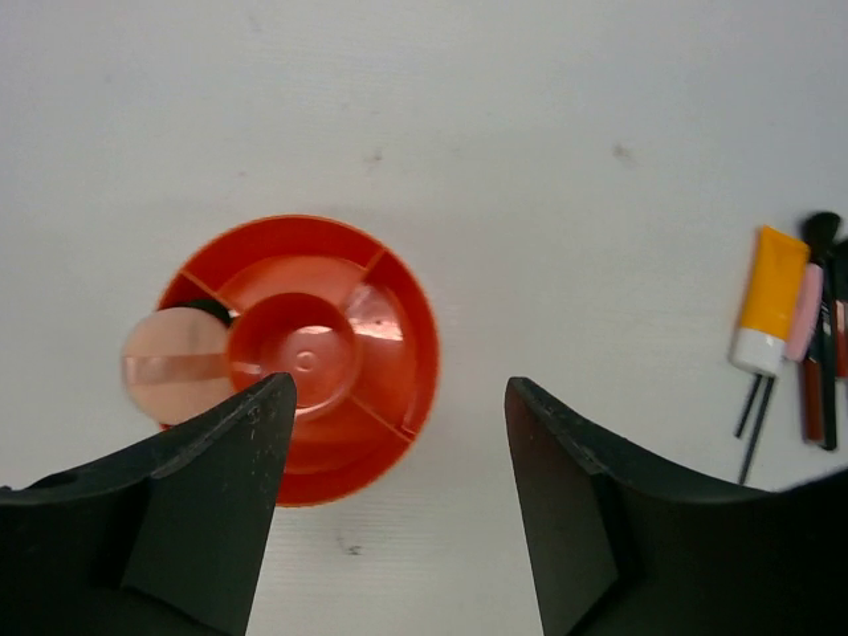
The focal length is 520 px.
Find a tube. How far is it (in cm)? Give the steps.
Position in the image: (782, 257)
Opposite edges: (746, 295), (794, 307)
Span in pixels = √((794 - 746)² + (307 - 295)²) = 49 px
Physical span ≈ 3.7 cm
Depth = focal length × physical span / span in pixels = 520 × 3.7 / 49 = 39.3 cm
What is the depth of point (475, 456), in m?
0.362
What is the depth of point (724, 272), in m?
0.405
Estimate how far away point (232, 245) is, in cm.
27.0
